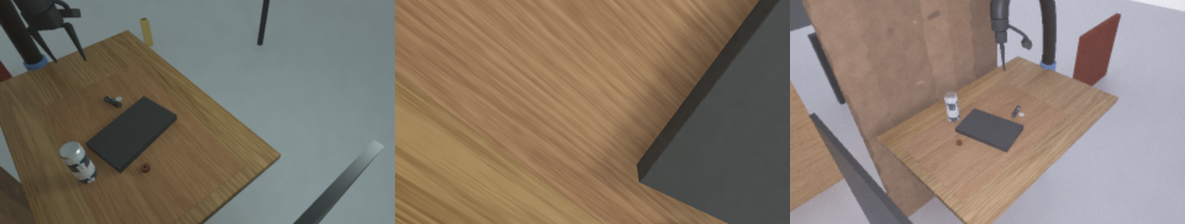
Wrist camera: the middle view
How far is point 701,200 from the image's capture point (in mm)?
359

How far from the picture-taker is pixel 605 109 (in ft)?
1.137

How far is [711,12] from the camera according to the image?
0.308 meters

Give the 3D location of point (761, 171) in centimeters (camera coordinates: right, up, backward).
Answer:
(13.3, -4.7, -34.5)

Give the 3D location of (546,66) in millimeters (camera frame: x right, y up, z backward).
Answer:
(-34, 33, -329)

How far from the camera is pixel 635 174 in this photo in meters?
0.377

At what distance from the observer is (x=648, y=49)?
0.322 m

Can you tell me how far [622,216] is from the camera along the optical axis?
0.400 m

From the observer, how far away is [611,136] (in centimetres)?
35.9

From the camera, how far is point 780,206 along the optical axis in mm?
362

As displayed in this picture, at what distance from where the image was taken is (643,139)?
0.360m
